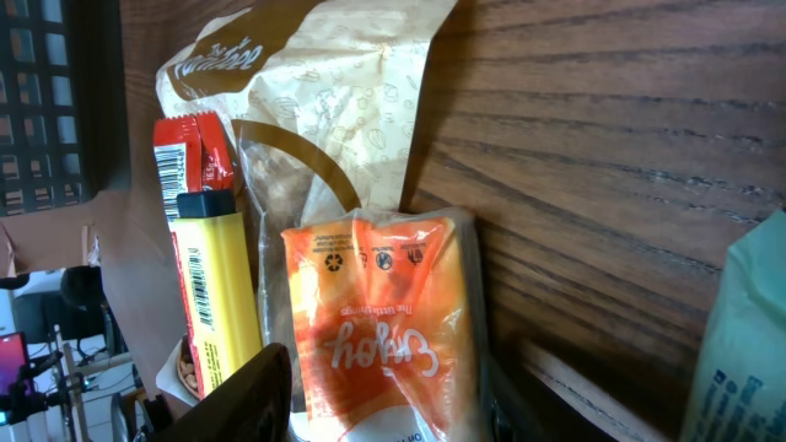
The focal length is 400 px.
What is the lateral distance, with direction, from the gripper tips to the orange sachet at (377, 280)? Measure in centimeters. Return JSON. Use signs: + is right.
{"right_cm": -0.3}
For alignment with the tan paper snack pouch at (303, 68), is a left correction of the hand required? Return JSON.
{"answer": true}
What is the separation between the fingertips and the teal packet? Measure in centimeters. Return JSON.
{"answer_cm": 6.3}
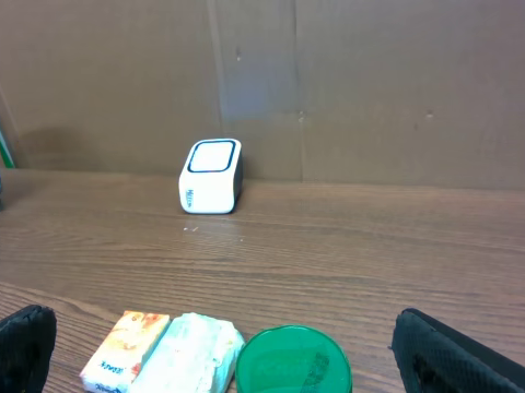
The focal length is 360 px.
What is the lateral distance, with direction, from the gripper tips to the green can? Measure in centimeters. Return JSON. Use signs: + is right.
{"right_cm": 3.9}
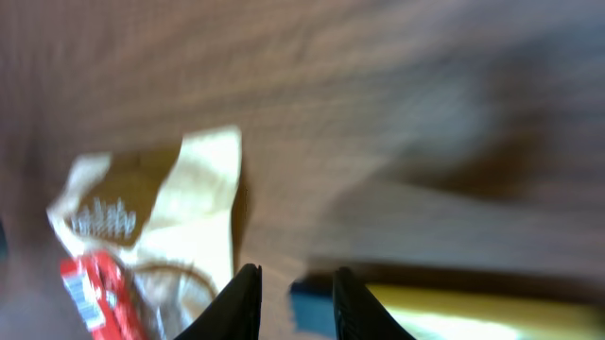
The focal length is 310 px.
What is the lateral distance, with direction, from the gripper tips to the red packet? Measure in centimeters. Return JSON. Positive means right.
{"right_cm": -11.6}
